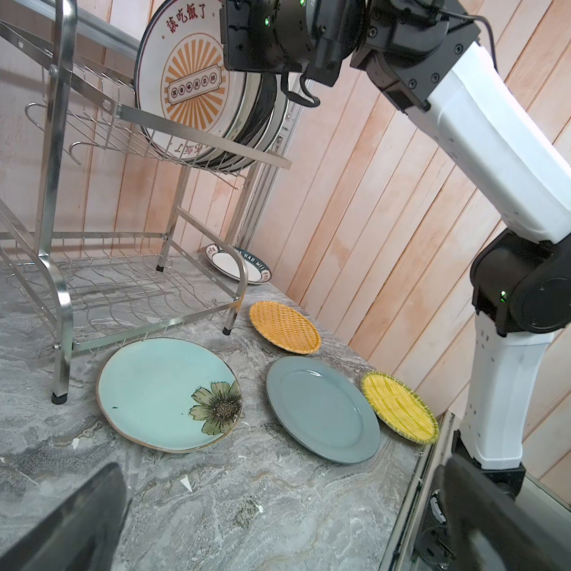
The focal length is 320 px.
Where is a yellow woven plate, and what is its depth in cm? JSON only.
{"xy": [280, 324], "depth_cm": 74.8}
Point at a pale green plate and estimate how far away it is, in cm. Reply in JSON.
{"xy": [154, 375], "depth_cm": 46.6}
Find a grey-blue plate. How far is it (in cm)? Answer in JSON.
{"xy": [322, 409], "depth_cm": 57.3}
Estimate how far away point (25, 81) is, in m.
0.479
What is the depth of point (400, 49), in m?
0.226
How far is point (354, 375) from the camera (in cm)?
72.4
